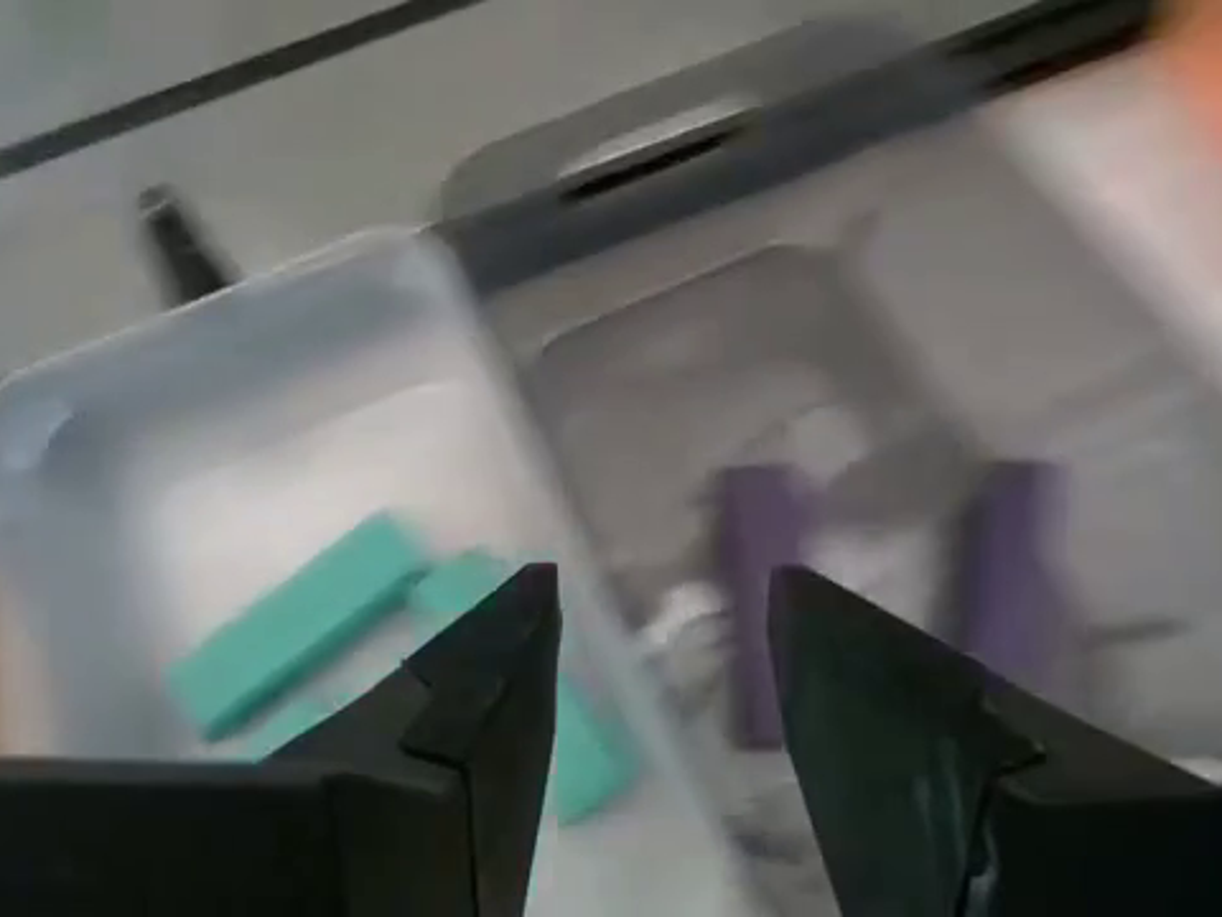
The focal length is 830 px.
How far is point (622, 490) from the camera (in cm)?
25.7
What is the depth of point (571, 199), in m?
0.244
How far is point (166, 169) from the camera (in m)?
1.462
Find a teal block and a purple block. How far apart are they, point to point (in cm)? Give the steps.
Teal block: at (311, 615), depth ~ 22.9 cm
Purple block: at (757, 492), depth ~ 23.9 cm
Difference in the image plane ~ 13.0 cm
Depth difference = 23.9 - 22.9 = 1.0 cm
Distance = sqrt(difference in the image plane**2 + depth difference**2) = sqrt(13.0**2 + 1.0**2) = 13.0 cm
